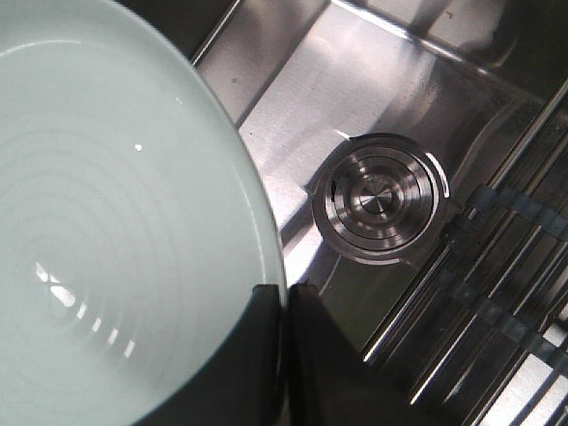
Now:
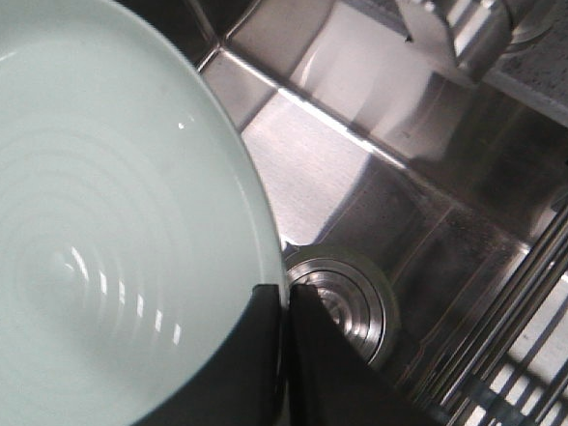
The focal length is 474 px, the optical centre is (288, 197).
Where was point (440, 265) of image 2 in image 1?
[487, 143]
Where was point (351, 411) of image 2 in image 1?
on the gripper
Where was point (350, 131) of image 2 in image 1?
[399, 27]
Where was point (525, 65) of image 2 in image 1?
out of view
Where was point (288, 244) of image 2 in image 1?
[342, 137]
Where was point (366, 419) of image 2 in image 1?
on the gripper
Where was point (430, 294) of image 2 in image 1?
[477, 170]
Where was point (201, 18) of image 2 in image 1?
out of view
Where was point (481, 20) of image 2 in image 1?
out of view
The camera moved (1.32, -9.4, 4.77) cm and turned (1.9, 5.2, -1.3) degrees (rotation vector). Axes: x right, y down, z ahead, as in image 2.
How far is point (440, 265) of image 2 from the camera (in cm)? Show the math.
In image 1: (487, 143)
Lens distortion: small
With the camera's turn undone = (487, 143) rotated by (-1.9, -5.2, 1.3) degrees = (439, 164)
Disparity in y = 164 - 265 = -101 px
Pixels from centre = 164 - 197 = -33 px
Depth = (focal length * move down - pixels from centre * move ahead) / disparity = (474 * (-9.4) - (-33) * 4.77) / (-101) = (-4455.6 - (-157.41)) / (-101) = -4298.19 / (-101) = 42.6 cm
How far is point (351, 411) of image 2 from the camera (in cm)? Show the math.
In image 1: it moves with the camera, so can't triangulate
Depth ≈ 6.6 cm
